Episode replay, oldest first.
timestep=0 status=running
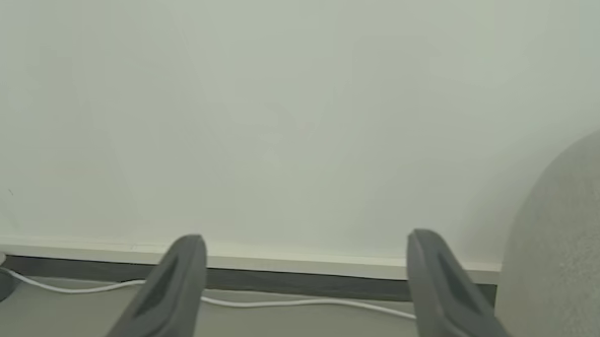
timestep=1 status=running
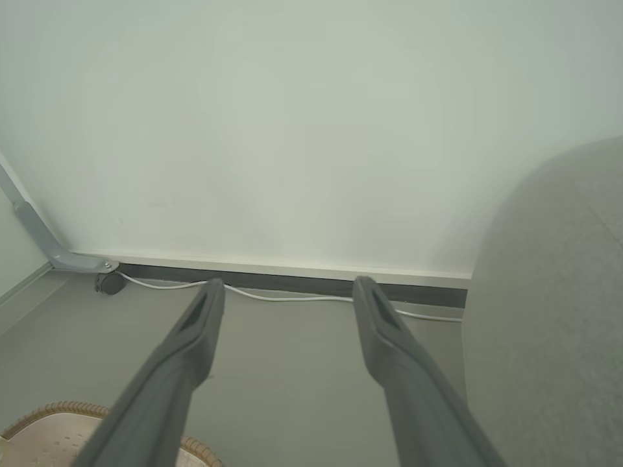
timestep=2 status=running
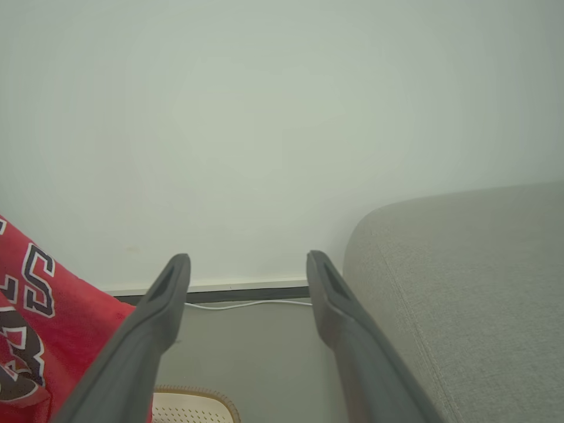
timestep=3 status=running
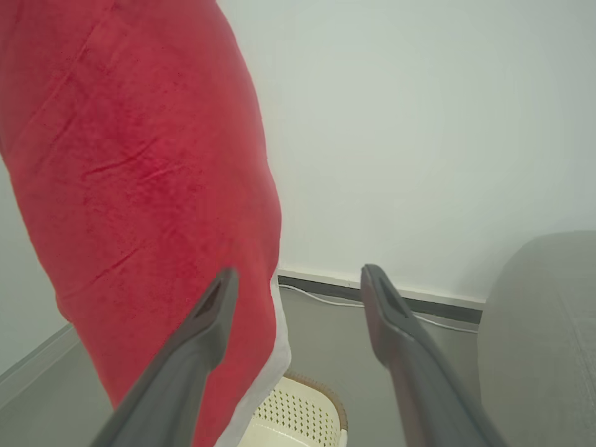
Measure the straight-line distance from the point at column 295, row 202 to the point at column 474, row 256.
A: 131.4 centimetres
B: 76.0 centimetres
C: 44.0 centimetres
C
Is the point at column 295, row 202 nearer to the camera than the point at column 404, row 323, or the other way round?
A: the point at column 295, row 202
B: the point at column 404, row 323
B
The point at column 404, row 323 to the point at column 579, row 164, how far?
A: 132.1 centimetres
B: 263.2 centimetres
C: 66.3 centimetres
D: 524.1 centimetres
C
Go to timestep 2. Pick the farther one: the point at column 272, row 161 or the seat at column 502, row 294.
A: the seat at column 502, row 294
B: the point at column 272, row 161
B
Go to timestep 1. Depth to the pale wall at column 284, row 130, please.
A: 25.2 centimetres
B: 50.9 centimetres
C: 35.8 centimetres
B
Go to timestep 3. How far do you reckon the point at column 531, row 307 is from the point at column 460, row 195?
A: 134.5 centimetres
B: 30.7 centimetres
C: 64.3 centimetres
B
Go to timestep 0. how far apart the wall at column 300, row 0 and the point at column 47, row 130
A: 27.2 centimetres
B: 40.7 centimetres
B
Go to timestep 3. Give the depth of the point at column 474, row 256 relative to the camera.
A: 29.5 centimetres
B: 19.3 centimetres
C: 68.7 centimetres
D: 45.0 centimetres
C
